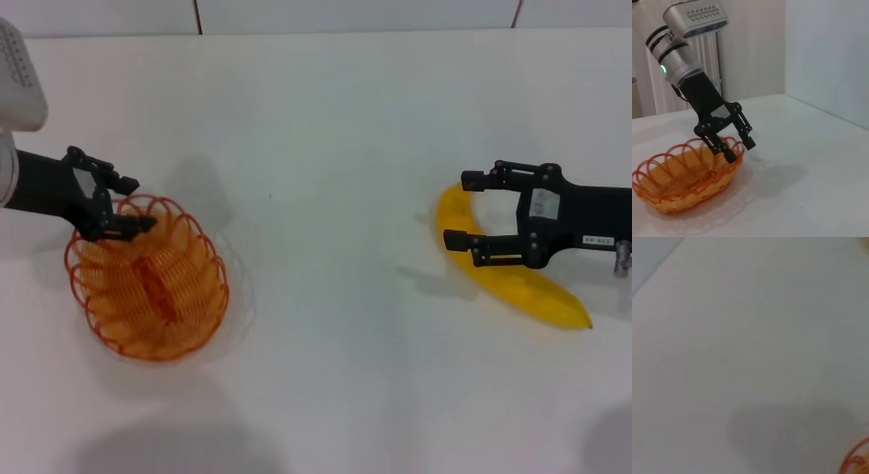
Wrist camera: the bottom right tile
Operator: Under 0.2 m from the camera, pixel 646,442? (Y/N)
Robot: N.
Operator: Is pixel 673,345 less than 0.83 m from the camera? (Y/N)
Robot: Y.
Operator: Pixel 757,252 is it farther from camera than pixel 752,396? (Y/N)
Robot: Y.
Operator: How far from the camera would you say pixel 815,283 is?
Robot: 0.37 m.
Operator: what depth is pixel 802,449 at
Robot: 0.25 m.
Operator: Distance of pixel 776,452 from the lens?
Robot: 0.25 m.
